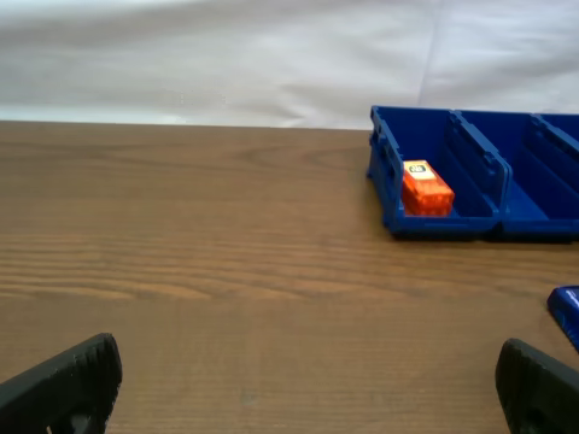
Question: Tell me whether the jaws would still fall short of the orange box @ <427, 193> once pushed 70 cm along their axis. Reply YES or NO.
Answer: NO.

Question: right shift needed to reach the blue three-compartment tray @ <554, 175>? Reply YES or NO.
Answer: YES.

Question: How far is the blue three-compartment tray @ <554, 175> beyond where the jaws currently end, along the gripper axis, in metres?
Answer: The axial distance from the jaws to the blue three-compartment tray @ <554, 175> is 0.342 m.

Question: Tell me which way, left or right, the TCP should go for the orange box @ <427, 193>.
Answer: Relative to the gripper, the orange box @ <427, 193> is on the right.

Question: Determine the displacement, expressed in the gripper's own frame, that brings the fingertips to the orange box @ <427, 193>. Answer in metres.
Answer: In the end effector's own frame, reaching the orange box @ <427, 193> takes a move of 0.103 m to the right, 0.072 m down and 0.281 m forward.

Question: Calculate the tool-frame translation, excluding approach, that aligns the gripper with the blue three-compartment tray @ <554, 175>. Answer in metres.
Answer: In gripper coordinates, pointing the fingers straight at the blue three-compartment tray @ <554, 175> calls for a shift of 0.252 m to the right and 0.072 m down.

